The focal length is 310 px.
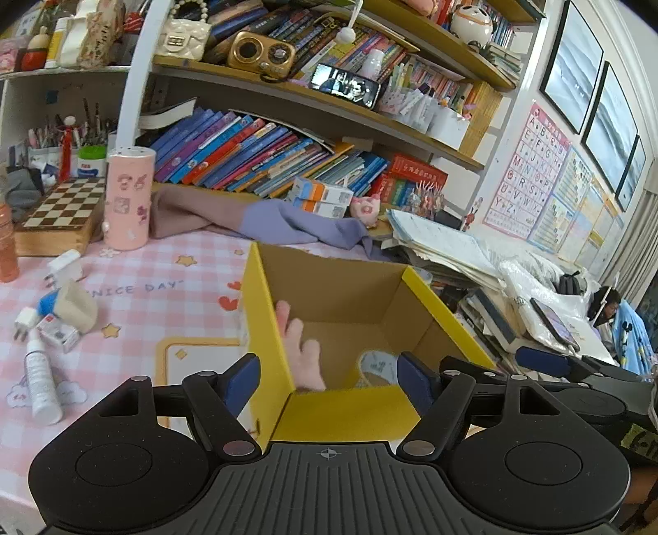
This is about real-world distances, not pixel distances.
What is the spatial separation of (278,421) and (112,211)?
416mm

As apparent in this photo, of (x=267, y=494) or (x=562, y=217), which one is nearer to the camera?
(x=267, y=494)

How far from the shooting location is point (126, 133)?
456mm

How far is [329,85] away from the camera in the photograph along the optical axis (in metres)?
0.58

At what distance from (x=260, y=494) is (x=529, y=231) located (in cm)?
192.0

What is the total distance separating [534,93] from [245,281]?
150.0 centimetres

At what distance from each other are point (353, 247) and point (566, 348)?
0.54m

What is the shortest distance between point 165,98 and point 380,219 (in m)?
0.70

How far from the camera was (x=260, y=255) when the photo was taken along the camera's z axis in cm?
36.3

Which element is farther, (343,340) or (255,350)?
(343,340)

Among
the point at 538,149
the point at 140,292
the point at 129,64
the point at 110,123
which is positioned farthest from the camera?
the point at 538,149

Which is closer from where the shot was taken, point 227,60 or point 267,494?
point 267,494

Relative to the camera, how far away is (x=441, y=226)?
78.7cm

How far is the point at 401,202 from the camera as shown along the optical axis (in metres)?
0.90

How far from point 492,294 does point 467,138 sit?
0.48 meters

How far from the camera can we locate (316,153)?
2.344 ft

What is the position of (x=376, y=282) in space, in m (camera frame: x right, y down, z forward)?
(0.067, -0.002, 0.451)

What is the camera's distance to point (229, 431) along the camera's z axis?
0.07m

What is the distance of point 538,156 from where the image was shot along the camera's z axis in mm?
1211

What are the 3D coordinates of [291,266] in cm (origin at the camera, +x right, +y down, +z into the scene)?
(-4.9, -2.3, 38.8)

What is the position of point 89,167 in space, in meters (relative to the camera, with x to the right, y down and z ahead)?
(-0.558, -0.270, 0.509)

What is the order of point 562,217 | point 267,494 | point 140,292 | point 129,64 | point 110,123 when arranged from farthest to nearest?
point 562,217
point 110,123
point 129,64
point 140,292
point 267,494

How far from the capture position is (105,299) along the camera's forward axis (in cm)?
33.3
